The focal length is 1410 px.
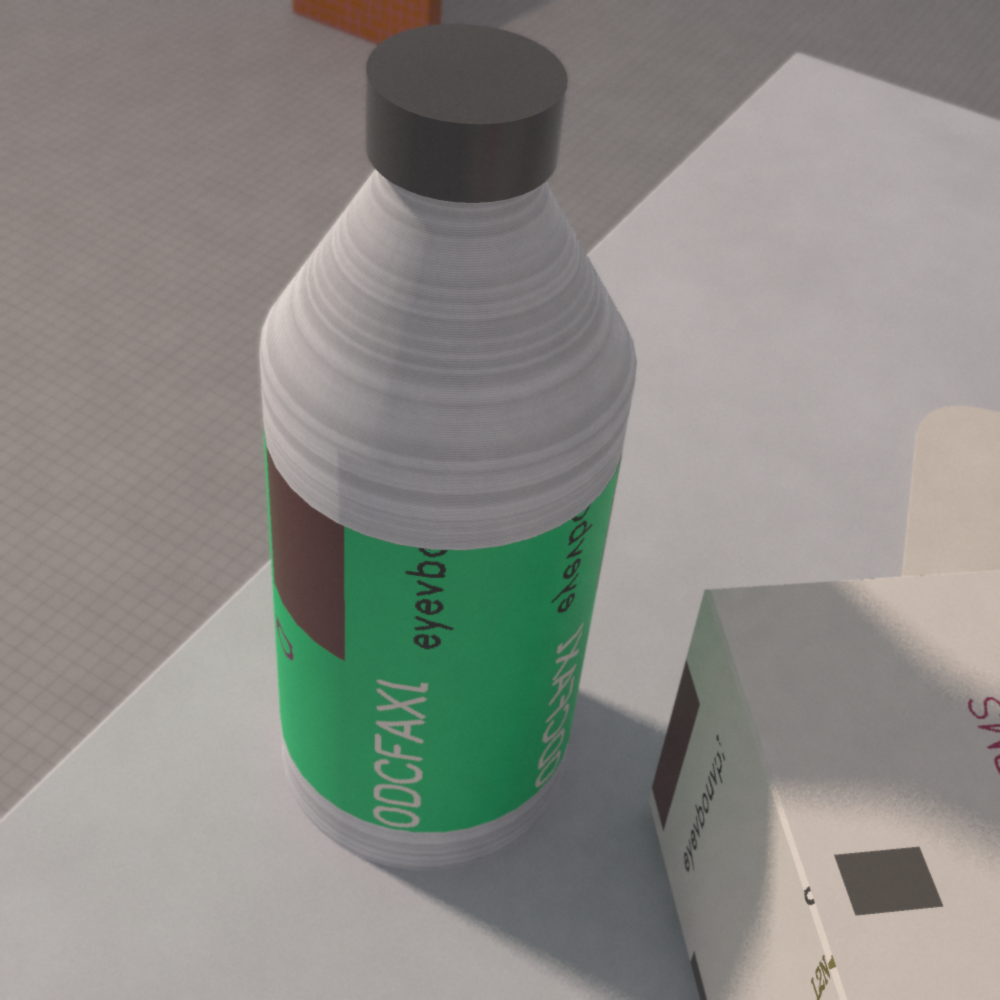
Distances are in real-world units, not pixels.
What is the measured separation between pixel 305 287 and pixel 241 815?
13.5cm

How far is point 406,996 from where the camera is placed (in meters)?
0.286

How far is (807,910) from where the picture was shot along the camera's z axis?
0.225 metres

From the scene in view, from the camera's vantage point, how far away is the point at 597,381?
9.13 inches

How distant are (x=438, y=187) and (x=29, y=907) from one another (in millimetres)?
180

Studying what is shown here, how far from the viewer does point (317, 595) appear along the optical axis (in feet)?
0.837

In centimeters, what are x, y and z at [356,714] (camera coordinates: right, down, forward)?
(-2.8, 4.1, 27.2)

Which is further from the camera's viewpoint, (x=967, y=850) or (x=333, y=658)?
(x=333, y=658)

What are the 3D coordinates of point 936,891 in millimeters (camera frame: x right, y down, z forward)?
(70, 63, 227)

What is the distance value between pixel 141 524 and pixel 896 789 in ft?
4.417

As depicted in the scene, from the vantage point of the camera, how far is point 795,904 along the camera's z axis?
230 mm

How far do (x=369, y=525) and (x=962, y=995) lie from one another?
11.8cm

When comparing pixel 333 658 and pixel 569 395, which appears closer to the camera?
pixel 569 395

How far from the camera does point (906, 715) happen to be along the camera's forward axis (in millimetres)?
252

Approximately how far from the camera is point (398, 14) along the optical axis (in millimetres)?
2232

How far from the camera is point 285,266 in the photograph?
1.853 metres

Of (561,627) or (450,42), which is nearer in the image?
(450,42)

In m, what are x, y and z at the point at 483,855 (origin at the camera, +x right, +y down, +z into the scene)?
(-0.004, 0.078, 0.309)

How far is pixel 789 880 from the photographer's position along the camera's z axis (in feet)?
0.763
